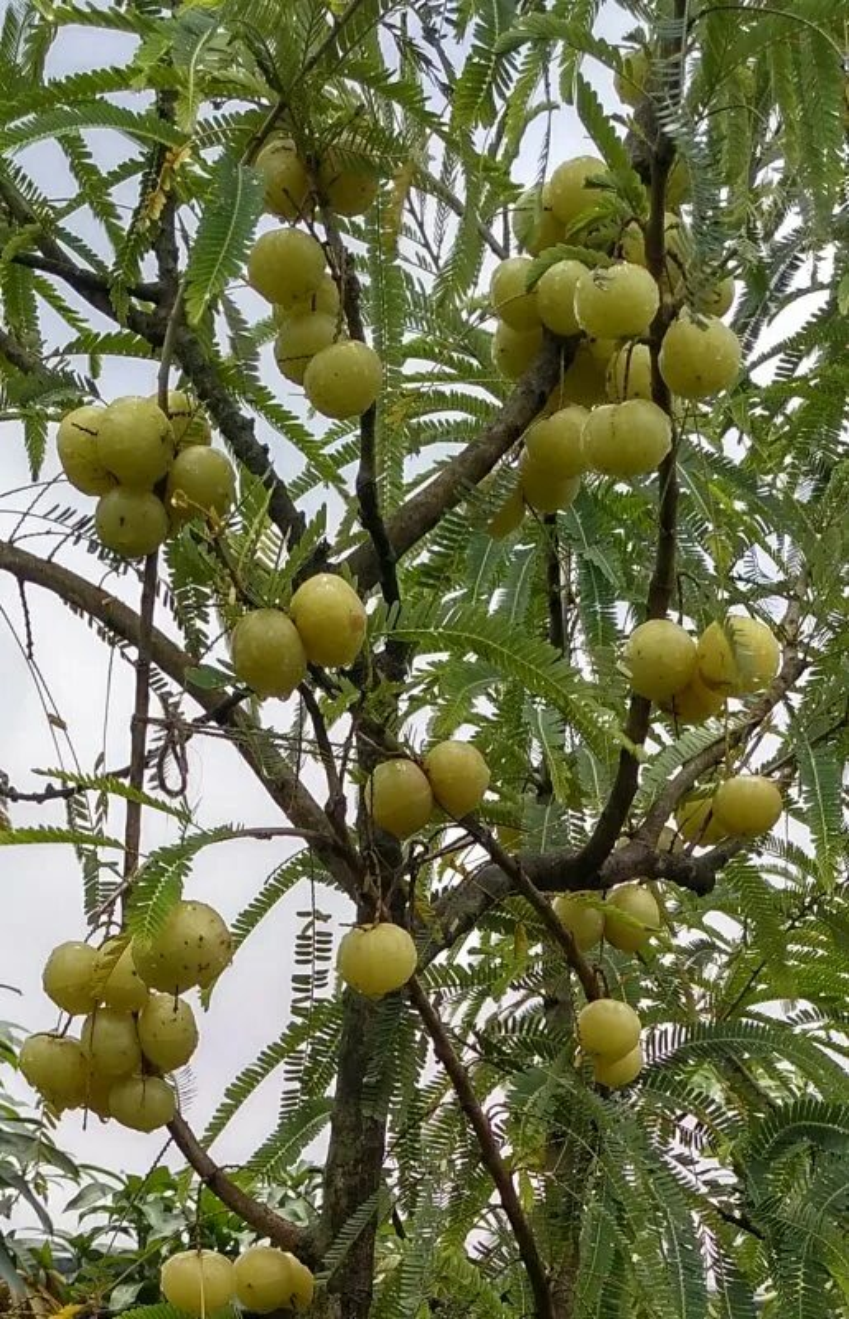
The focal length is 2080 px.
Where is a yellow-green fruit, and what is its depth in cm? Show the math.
Position in the image: (328, 620)
Edge pixels: (317, 572), (342, 666)
Span in pixels = sqrt((342 - 317)**2 + (666 - 572)**2) = 97 px
True span ~ 3.8 cm
Distance = focal length * true span / span in pixels = 2080 * 3.8 / 97 = 81.5 cm
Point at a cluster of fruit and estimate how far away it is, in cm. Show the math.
Position in the image: (127, 1018)
Edge pixels: (61, 1110), (205, 904)
Span in pixels = sqrt((205 - 61)**2 + (1110 - 904)**2) = 251 px
True span ~ 10.5 cm
Distance = focal length * true span / span in pixels = 2080 * 10.5 / 251 = 87.0 cm
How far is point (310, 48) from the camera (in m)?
0.834
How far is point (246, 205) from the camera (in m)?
0.789
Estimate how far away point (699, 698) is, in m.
0.948
